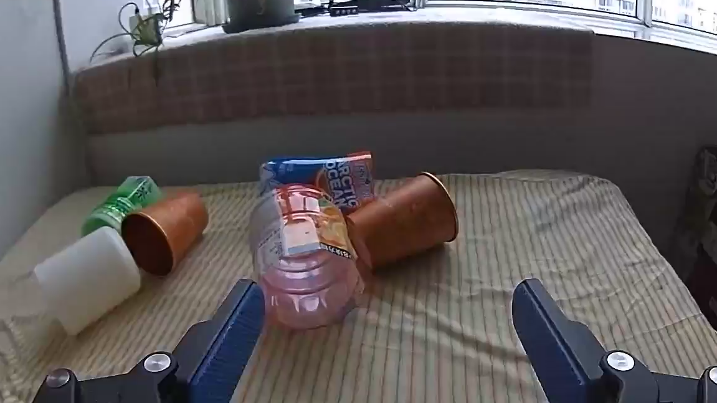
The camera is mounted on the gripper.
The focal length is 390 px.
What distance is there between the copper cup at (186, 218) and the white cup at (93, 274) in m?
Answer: 0.12 metres
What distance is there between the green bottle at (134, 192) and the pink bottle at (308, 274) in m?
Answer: 0.26 metres
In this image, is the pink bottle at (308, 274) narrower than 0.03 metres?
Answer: no
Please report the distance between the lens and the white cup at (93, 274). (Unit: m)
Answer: 0.25 metres
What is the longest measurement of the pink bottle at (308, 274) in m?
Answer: 0.11 metres
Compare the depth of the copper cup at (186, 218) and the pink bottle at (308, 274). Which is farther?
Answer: the copper cup
